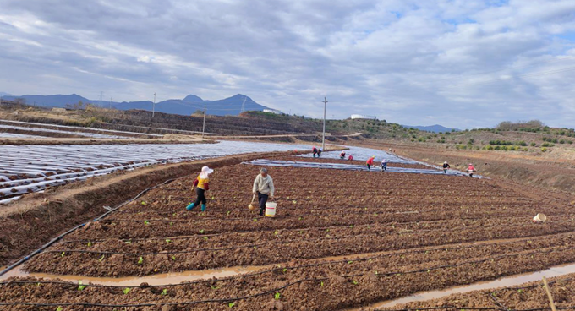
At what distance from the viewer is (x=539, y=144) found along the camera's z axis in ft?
188

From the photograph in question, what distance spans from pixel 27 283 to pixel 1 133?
3102cm

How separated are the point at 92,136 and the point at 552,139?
68.1 m

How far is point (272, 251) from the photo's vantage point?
772 cm

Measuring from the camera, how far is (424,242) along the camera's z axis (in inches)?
364

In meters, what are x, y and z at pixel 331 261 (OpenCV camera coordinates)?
(0.93, 2.22, 7.41)

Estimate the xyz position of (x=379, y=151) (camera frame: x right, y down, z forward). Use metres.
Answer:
(14.62, -0.61, 56.53)

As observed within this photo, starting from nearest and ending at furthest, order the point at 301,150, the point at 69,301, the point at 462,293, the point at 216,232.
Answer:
the point at 69,301, the point at 462,293, the point at 216,232, the point at 301,150

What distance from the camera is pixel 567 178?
79.4ft

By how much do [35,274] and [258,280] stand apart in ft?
12.6

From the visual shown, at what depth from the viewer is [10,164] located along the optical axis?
44.7 feet

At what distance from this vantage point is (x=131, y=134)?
46.2 meters

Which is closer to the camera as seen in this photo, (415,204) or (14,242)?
(14,242)

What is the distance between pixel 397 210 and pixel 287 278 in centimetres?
742

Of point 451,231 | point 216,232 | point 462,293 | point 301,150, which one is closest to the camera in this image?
point 462,293

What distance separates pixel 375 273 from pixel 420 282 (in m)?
0.86

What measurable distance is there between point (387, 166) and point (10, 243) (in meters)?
27.0

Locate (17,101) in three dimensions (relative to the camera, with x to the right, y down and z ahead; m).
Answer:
(-55.64, -11.06, 73.06)

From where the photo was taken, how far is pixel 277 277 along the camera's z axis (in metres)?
6.50

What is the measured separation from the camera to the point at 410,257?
8000 millimetres

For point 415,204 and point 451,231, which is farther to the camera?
point 415,204

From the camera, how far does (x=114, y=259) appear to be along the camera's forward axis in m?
6.64
